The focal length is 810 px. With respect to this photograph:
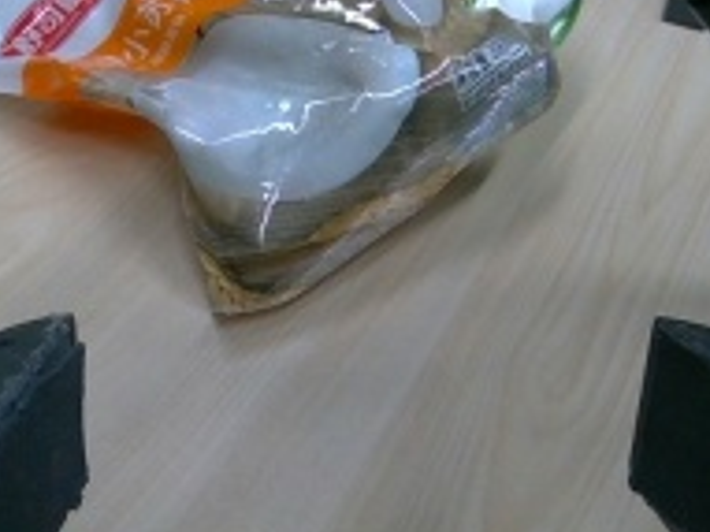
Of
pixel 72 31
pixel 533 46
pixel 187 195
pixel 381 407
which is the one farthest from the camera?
pixel 72 31

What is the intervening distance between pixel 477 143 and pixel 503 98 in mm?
17

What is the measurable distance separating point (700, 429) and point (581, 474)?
12.2 centimetres

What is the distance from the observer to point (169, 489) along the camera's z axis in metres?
0.186

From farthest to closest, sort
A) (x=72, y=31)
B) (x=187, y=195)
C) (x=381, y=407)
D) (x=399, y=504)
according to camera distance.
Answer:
1. (x=72, y=31)
2. (x=187, y=195)
3. (x=381, y=407)
4. (x=399, y=504)

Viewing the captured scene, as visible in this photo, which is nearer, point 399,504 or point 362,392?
point 399,504

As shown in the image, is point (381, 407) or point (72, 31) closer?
point (381, 407)

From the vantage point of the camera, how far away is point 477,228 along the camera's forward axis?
275mm

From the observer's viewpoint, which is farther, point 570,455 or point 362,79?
point 362,79

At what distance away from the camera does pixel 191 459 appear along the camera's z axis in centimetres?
19.3

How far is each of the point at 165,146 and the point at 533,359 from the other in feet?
0.479

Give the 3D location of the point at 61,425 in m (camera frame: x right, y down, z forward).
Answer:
(-0.033, 0.018, 0.087)

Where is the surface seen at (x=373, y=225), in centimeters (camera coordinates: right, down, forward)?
(0.5, -1.2, 24.5)

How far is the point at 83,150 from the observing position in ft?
0.910

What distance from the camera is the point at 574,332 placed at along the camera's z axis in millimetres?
244

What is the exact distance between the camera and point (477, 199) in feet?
0.940

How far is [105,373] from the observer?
20.9cm

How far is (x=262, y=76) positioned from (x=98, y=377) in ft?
0.354

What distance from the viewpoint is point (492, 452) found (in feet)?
0.681

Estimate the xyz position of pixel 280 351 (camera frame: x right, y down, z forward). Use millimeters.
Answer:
(-21, 24, 222)

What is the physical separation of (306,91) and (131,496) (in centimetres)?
13.1

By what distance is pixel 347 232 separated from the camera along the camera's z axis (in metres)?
0.242

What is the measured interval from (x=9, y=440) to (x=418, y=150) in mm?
193
